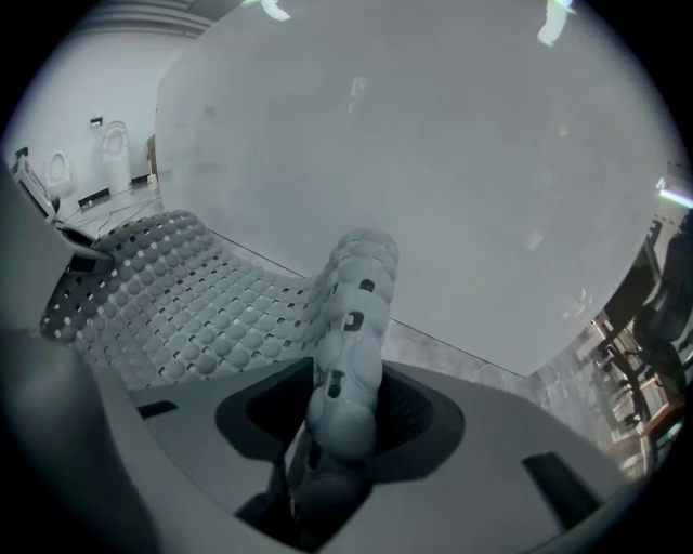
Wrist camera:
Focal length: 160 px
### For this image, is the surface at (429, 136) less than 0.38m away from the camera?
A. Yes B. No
A

